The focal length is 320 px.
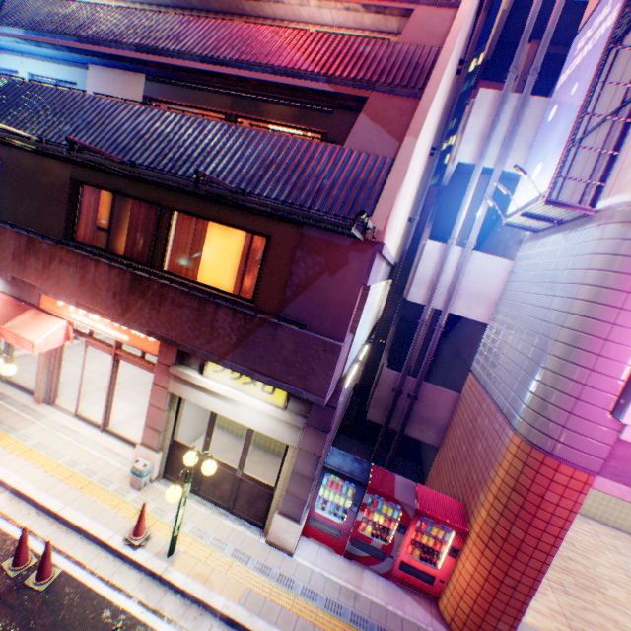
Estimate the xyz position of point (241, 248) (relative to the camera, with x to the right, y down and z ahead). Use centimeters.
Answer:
(-188, -168, 796)

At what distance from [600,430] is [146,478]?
9.70 metres

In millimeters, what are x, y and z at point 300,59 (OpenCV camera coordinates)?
(-363, -6073, 7488)

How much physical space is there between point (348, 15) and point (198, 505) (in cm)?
1415

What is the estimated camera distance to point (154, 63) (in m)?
8.10

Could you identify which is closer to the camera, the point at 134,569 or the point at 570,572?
the point at 134,569

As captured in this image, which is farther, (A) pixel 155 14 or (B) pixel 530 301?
(A) pixel 155 14

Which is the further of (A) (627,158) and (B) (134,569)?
(B) (134,569)

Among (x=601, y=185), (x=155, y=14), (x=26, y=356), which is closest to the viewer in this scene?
(x=601, y=185)

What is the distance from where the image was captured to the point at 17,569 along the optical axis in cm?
581

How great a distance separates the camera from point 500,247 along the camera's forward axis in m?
11.8

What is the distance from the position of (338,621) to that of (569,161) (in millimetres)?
11868

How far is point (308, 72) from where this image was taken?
7.25m

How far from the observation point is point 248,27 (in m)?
8.34

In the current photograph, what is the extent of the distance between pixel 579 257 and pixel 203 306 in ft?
24.0

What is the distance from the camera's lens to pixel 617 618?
322 inches

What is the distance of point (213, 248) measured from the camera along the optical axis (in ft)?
26.8

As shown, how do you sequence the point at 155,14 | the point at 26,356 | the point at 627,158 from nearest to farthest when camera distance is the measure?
the point at 627,158 < the point at 155,14 < the point at 26,356

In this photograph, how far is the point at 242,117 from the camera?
8.87m

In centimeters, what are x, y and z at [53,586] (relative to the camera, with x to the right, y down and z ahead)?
(-476, 493, 574)

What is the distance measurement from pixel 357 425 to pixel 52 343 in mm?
11366

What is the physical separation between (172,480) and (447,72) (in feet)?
40.2

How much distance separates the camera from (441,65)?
22.6 ft
